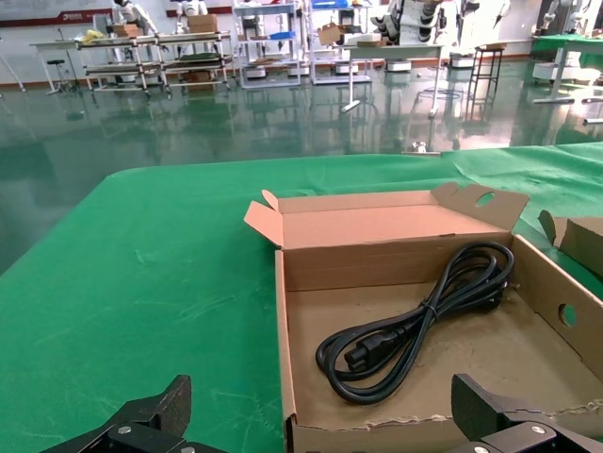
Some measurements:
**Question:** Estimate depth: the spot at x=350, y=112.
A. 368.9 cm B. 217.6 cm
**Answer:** A.

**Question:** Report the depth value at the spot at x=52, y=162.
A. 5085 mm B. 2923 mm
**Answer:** B.

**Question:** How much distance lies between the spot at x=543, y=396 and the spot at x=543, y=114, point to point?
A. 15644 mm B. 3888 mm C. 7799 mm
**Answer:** B.

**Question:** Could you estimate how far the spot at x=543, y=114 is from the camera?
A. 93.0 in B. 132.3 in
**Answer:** B.

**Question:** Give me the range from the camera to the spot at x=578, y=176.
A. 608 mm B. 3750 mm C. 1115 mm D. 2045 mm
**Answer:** A.

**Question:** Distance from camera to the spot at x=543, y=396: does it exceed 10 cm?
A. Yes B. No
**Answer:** A.

